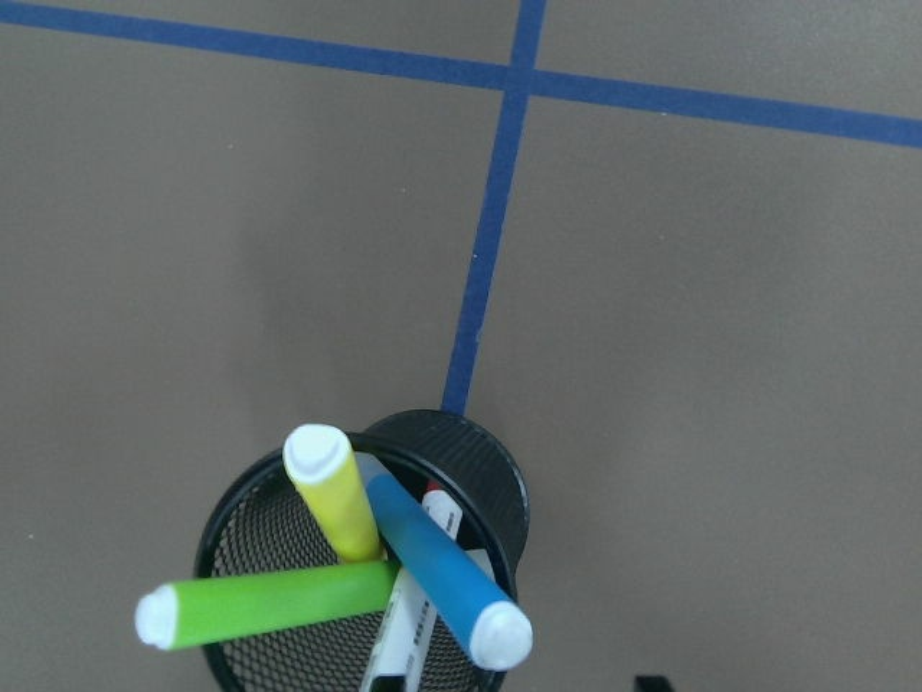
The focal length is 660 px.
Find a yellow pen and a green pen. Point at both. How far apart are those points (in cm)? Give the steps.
Yellow pen: pixel (321, 469), depth ≈ 15.6 cm
Green pen: pixel (219, 609), depth ≈ 15.6 cm
Gap in the image plane ≈ 4.1 cm
Depth gap = 15.6 - 15.6 = 0.0 cm
Total distance = √(gap in the image plane² + depth gap²) = √(4.1² + 0.0²) = 4.1 cm
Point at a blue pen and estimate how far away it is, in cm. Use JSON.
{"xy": [491, 627], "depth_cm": 14.9}
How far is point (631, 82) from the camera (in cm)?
25.7
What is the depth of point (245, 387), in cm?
28.6
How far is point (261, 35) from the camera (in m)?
0.283
